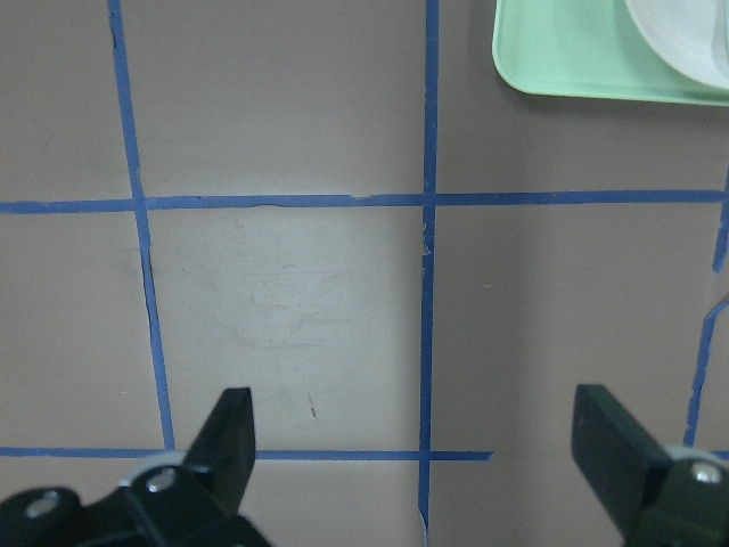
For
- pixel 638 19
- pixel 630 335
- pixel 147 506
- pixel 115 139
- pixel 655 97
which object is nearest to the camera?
pixel 147 506

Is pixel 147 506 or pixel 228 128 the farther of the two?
pixel 228 128

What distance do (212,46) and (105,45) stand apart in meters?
0.083

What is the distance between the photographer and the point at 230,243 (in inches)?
17.55

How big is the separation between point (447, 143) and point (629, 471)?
1.114ft

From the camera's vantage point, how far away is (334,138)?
421mm

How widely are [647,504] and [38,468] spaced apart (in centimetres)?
57.5

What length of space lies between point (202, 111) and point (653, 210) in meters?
0.369

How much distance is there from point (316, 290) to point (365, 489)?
0.202 m

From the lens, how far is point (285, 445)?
0.496 meters

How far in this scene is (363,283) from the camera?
452 millimetres

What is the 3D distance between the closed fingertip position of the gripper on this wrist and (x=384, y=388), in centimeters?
32.4

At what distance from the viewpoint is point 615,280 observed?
44.5cm

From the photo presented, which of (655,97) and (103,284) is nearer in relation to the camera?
(655,97)

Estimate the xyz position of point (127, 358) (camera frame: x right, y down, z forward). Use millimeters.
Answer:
(-221, 78, 477)

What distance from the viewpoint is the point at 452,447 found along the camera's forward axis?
0.491 m

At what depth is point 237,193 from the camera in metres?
0.435

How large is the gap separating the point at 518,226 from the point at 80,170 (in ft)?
1.185

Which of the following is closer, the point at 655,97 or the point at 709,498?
the point at 709,498

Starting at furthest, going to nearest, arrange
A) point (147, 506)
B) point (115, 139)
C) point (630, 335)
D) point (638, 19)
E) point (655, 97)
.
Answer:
point (630, 335)
point (115, 139)
point (655, 97)
point (638, 19)
point (147, 506)

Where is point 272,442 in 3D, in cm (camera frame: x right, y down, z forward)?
(-9.4, 15.9, 49.5)

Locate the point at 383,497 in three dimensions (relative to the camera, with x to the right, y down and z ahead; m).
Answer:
(0.009, 0.215, 0.508)

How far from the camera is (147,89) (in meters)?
0.416

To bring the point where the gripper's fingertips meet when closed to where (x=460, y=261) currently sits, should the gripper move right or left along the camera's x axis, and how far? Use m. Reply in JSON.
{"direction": "right", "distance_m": 0.061}

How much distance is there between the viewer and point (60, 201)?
44.1 centimetres

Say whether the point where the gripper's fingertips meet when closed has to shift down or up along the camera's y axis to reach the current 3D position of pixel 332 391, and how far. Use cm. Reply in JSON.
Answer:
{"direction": "down", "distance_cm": 6.9}

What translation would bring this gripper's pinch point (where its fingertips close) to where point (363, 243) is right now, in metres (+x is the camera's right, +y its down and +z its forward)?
(-0.020, -0.062, 0.283)
